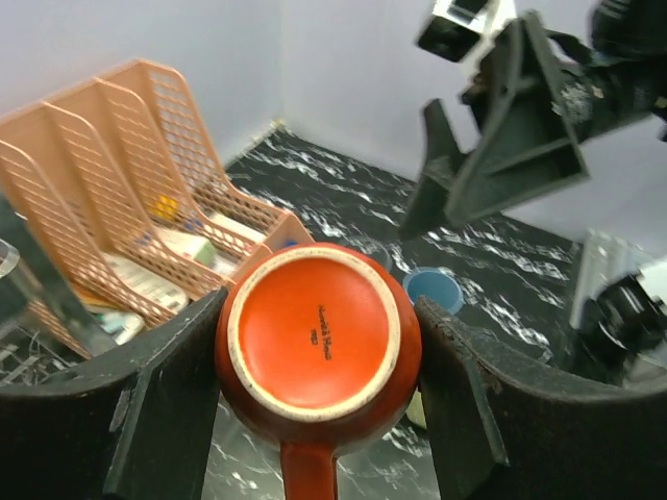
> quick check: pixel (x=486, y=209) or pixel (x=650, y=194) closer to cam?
Pixel (x=486, y=209).
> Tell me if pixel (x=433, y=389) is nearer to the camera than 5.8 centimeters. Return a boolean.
False
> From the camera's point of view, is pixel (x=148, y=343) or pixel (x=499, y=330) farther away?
Pixel (x=499, y=330).
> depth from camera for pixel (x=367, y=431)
10.6 centimeters.
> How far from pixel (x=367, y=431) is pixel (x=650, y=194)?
84.6 centimeters.
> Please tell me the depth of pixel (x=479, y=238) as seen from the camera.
78.1 centimeters.
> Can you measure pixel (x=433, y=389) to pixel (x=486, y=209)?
13.8 centimeters.
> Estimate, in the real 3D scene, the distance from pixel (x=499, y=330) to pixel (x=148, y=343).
63.5 centimeters.
